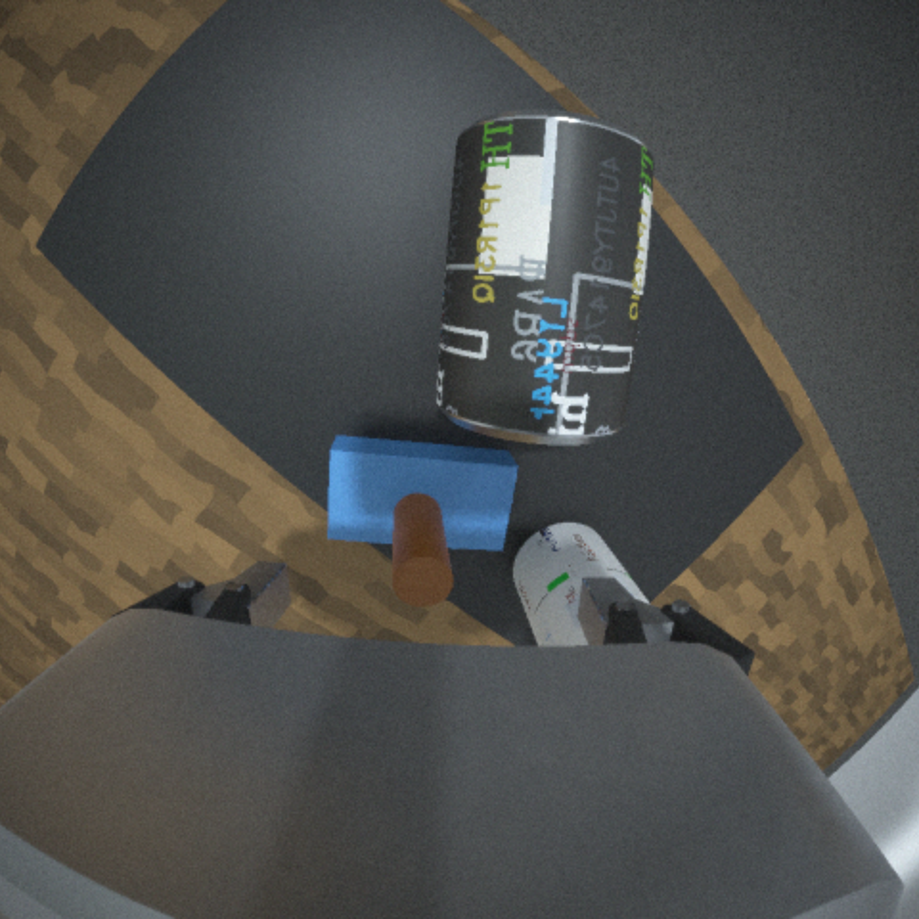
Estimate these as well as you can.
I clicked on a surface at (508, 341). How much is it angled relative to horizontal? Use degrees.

30

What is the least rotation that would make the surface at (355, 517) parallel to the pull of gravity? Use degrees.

90

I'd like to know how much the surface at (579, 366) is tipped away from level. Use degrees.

6

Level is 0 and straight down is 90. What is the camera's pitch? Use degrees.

69

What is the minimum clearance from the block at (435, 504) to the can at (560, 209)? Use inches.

1

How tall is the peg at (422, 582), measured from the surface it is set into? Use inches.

2

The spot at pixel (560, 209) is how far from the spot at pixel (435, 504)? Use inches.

5

